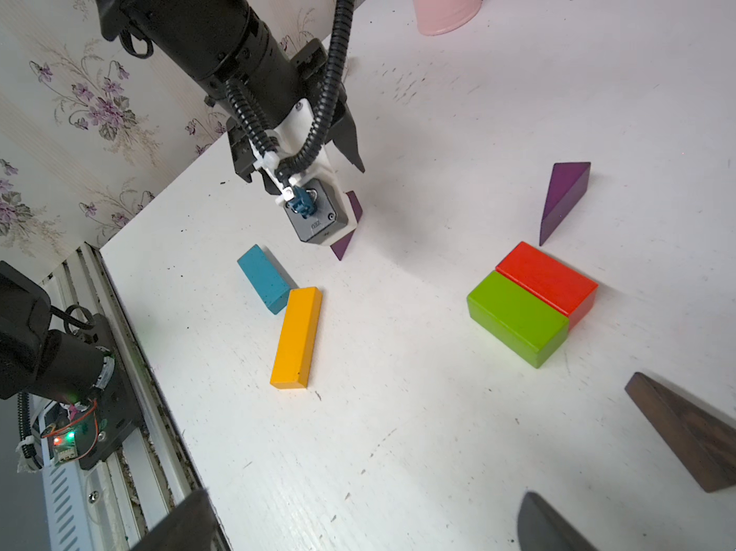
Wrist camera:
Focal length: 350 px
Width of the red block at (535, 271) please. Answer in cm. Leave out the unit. 2.9
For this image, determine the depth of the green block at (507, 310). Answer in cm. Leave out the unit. 24.4
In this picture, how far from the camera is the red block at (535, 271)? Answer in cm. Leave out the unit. 24.9
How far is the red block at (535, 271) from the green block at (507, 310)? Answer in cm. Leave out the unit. 3.5
